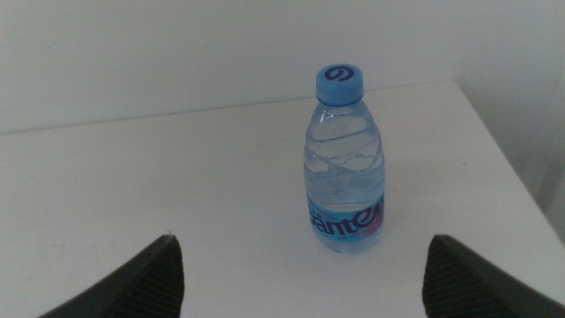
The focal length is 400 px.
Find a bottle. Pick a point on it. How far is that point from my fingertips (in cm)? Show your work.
Where the fingertips would meet: pixel (304, 264), depth ≈ 11.9 cm
Bottle: pixel (344, 155), depth ≈ 28.3 cm
Ahead = object depth - fingertip depth = 28.3 - 11.9 = 16.4 cm
Right of the fingertips ≈ 3.7 cm
Down from the fingertips ≈ -3.3 cm
Distance = sqrt(ahead^2 + right^2 + down^2) = sqrt(16.4^2 + 3.7^2 + (-3.3)^2) = 17.1 cm
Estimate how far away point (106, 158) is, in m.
0.516
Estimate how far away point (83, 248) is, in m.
0.404
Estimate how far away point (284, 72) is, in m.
0.534
